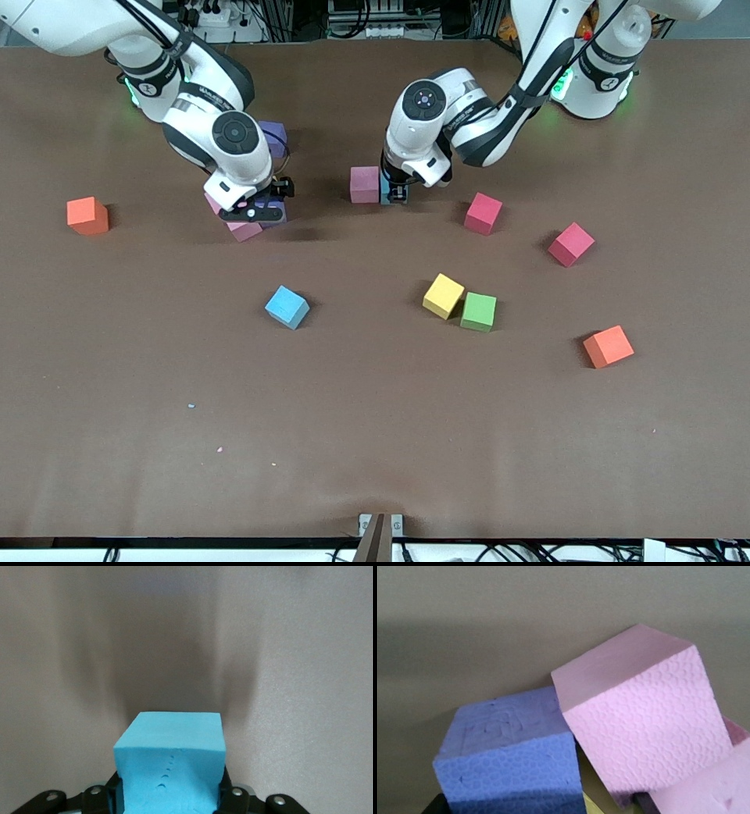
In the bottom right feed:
fingertips to the purple block seen at (512, 771) (cm; positive means left and up and forward)	+1, +3, -3
